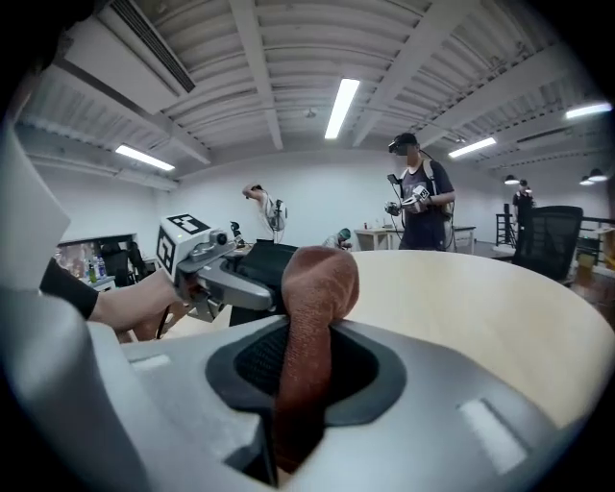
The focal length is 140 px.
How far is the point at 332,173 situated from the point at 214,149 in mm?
3026

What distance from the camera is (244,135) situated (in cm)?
266.4

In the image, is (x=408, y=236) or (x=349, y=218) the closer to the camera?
(x=408, y=236)

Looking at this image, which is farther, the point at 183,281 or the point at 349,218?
the point at 349,218

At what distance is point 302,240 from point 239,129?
284.3 cm

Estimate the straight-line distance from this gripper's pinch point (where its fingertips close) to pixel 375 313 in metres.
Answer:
0.216

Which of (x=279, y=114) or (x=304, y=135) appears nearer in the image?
(x=279, y=114)

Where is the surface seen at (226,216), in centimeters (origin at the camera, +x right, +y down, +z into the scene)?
(-198.7, -69.4, 319.3)

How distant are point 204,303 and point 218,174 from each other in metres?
4.012

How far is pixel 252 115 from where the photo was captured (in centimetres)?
207.0

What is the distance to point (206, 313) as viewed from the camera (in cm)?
16.2

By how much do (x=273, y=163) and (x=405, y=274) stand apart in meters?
3.556

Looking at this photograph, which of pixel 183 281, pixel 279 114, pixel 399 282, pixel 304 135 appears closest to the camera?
pixel 183 281

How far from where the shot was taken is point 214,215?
3.169 meters

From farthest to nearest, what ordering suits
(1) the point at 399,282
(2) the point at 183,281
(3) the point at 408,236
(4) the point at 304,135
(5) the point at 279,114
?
(4) the point at 304,135 > (5) the point at 279,114 > (3) the point at 408,236 > (1) the point at 399,282 > (2) the point at 183,281

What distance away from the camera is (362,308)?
27.9cm

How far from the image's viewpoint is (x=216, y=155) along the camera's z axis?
2.955 m

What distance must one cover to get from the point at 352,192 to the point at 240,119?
2873 millimetres

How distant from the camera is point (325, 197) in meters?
3.272

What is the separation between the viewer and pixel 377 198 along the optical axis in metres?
3.341

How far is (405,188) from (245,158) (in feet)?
11.449

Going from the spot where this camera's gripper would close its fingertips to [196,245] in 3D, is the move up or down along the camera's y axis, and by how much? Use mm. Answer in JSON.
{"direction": "up", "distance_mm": 53}

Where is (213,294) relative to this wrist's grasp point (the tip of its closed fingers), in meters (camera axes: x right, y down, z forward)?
(-0.094, -0.001, 0.027)

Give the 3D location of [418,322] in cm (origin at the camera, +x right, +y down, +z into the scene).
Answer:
(19.3, 13.5, 20.0)

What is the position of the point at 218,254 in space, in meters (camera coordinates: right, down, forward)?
(-0.128, 0.013, 0.187)

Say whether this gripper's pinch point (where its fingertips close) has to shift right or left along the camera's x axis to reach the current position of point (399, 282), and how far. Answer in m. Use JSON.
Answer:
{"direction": "right", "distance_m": 0.266}

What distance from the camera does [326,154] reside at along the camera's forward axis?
3.136 m
